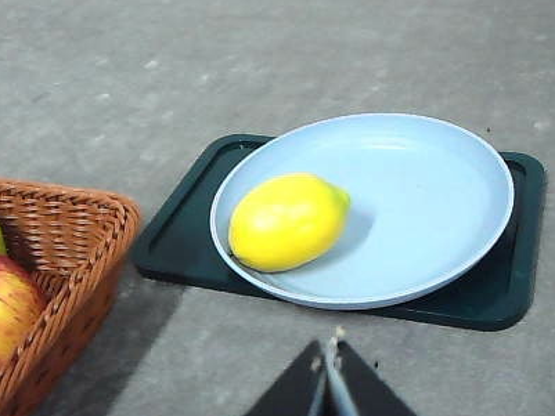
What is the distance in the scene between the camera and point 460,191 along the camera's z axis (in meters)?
0.418

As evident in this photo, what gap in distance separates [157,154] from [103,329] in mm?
194

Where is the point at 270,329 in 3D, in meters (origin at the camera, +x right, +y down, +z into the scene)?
(-0.004, 0.074, 0.378)

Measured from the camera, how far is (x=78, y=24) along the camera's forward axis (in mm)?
828

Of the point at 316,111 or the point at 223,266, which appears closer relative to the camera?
the point at 223,266

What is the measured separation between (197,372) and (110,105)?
0.359 metres

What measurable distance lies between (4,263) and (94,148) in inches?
9.42

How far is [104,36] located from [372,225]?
50.5cm

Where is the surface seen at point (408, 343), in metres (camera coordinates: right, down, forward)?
(0.075, 0.078, 0.350)

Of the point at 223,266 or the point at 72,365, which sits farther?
the point at 223,266

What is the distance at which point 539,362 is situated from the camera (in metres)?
0.322

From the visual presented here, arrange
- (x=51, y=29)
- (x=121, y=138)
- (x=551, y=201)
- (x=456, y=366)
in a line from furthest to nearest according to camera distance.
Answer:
(x=51, y=29), (x=121, y=138), (x=551, y=201), (x=456, y=366)

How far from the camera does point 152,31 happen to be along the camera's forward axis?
768mm

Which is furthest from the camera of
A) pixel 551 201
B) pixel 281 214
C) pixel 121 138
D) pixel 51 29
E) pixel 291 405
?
pixel 51 29

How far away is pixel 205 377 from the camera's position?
36.0 centimetres

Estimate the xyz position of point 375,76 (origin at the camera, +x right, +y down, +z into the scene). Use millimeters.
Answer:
(93, -124, 590)

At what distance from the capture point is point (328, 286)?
38.2 centimetres

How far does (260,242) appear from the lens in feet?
1.217

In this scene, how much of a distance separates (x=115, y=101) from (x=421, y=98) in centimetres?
30.5

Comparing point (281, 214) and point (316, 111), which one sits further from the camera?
point (316, 111)

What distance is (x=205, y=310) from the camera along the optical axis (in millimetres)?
400

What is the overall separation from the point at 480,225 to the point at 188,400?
0.676 feet

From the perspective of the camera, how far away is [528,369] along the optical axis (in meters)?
0.321
